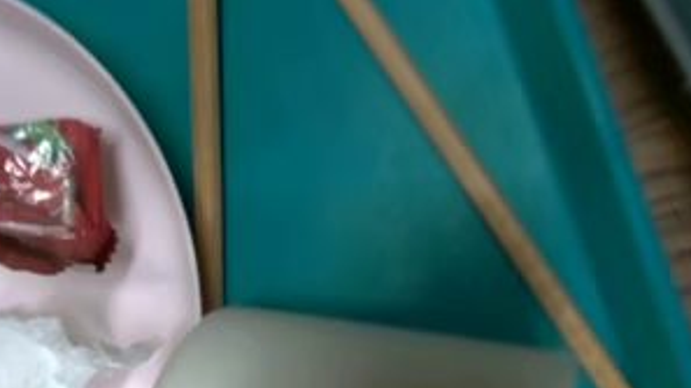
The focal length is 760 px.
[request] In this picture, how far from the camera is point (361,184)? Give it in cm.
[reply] 21.4 centimetres
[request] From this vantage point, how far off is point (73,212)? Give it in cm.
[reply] 20.5 centimetres
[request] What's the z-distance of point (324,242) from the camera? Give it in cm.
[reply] 21.4 centimetres
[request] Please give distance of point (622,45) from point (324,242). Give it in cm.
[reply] 9.7 centimetres
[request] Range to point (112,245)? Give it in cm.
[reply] 20.9 centimetres
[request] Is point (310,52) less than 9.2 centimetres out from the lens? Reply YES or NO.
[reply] NO
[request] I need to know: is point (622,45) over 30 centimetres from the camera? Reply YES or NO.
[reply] NO
